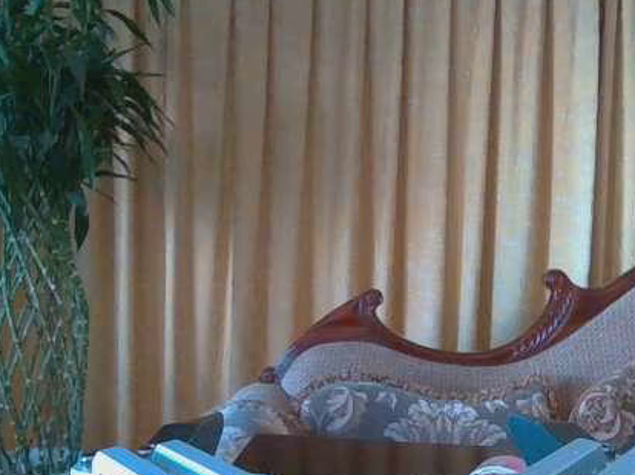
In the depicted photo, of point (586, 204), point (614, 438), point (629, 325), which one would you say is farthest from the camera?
point (586, 204)

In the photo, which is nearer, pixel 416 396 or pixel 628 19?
pixel 416 396

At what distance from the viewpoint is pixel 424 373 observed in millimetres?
1778

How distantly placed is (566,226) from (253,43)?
4.670 ft

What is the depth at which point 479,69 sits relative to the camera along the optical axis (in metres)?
2.371

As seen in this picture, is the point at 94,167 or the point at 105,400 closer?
the point at 94,167

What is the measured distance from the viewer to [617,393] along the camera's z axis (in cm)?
152.2

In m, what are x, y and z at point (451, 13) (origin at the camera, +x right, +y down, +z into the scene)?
(0.523, -0.868, 2.392)

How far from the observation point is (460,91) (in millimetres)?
2380

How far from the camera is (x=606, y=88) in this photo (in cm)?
232.3

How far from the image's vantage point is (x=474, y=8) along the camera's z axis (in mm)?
2381

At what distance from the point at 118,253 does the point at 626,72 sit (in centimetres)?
213.6

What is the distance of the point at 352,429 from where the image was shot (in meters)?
1.545

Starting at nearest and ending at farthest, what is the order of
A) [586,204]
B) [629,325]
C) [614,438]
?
[614,438], [629,325], [586,204]

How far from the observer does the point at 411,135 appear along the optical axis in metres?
2.402

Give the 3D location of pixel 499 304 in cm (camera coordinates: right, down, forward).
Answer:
(71.9, 26.4, 235.2)

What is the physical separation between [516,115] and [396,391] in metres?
1.273

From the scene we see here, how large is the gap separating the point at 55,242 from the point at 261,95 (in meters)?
1.023

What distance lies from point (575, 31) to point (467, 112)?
19.77 inches

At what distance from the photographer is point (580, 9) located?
2317 millimetres

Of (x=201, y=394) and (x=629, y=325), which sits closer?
(x=629, y=325)

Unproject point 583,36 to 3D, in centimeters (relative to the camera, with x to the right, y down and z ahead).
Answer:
(100.9, -76.2, 230.8)

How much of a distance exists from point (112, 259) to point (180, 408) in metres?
0.680
